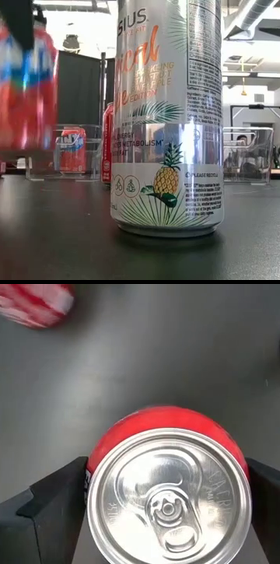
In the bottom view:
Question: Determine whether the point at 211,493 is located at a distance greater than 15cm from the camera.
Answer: no

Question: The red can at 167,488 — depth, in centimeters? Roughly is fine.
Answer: It's roughly 9cm from the lens.

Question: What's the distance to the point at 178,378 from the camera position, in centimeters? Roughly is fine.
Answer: About 24cm.

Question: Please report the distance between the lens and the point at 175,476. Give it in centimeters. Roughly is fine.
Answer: About 9cm from the camera.

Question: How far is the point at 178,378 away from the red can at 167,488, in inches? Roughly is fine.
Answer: Looks like 7in.

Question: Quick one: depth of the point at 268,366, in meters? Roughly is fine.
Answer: Estimated at 0.24m.

